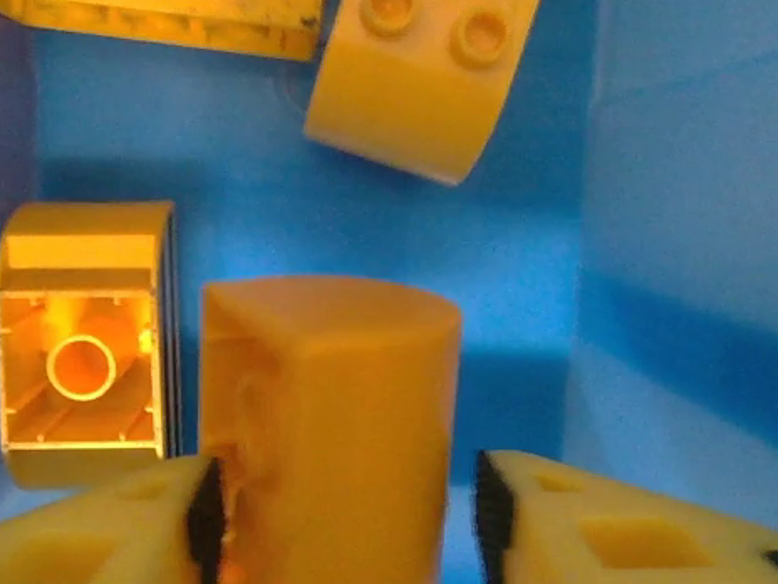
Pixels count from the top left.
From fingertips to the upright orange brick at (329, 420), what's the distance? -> 20 mm
